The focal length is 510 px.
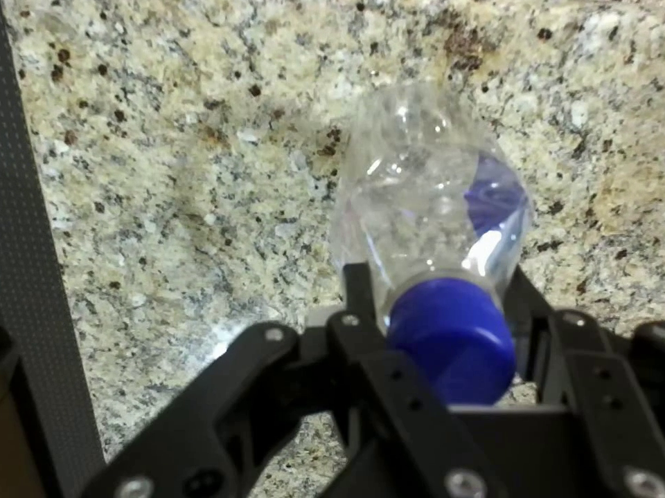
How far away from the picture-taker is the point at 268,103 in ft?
0.926

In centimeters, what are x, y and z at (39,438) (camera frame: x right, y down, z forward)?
(-104.4, 67.7, 183.6)

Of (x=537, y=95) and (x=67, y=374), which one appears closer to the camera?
(x=537, y=95)

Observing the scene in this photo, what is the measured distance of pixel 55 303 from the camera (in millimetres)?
1582

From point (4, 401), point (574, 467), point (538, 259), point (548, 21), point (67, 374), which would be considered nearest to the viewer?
point (574, 467)

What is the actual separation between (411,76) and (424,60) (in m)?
0.010

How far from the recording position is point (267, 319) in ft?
1.172

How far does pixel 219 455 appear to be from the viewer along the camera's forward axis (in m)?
0.084

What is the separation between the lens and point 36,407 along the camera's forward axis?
5.898 feet

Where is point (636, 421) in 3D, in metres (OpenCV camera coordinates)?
(0.050, 0.028, 0.082)

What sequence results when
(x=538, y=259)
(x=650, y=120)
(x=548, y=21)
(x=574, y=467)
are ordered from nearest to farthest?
(x=574, y=467) → (x=548, y=21) → (x=650, y=120) → (x=538, y=259)

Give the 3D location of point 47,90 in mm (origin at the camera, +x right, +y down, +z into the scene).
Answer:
(-157, -87, 284)

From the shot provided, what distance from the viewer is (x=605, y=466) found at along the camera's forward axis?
72mm

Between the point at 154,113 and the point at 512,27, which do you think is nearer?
the point at 512,27

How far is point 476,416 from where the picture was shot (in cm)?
9.4

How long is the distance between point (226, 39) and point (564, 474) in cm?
25.4

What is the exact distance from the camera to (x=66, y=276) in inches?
13.63

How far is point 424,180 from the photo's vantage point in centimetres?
15.8

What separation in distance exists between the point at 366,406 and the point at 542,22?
0.784ft

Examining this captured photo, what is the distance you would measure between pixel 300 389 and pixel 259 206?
0.209 m

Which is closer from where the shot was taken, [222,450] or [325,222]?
[222,450]

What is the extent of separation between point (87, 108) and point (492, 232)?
242 millimetres

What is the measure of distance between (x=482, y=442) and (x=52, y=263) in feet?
5.434
